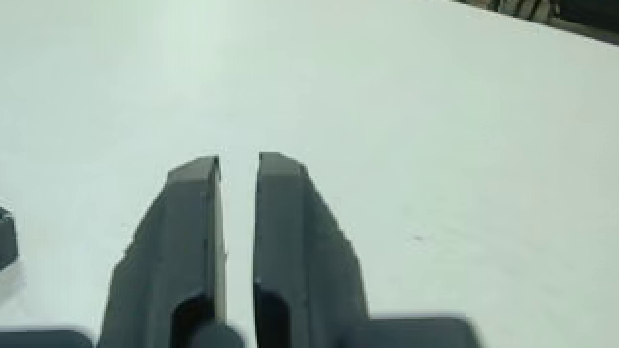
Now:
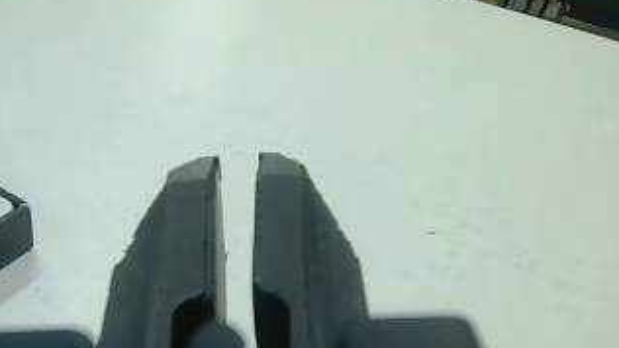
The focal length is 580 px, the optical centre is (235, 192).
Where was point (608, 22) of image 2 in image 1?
[597, 22]
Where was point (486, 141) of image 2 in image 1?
[474, 144]
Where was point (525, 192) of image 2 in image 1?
[513, 194]
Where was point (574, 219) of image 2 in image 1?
[562, 221]
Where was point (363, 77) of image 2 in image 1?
[351, 81]
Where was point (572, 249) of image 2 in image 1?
[560, 250]
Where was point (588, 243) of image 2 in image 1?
[576, 244]
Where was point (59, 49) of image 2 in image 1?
[47, 58]
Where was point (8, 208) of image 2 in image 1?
out of view
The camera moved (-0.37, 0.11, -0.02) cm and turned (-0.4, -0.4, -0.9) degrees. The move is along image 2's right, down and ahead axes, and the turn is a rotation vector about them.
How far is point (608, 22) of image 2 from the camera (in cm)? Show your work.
Same point in image 1: (597, 22)
Lens distortion: small
With the camera's turn undone = (597, 22) rotated by (0.4, 0.4, 0.9) degrees = (606, 23)
Disparity in x = 606 − 608 = -2 px, too small to triangulate
Depth by eye ≈ 186.5 cm
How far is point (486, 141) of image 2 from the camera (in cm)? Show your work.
Same point in image 1: (474, 144)
Lens distortion: small
With the camera's turn undone = (474, 144) rotated by (0.4, 0.4, 0.9) degrees = (480, 144)
Disparity in x = 480 − 486 = -6 px, too small to triangulate
Depth by eye ≈ 34.3 cm
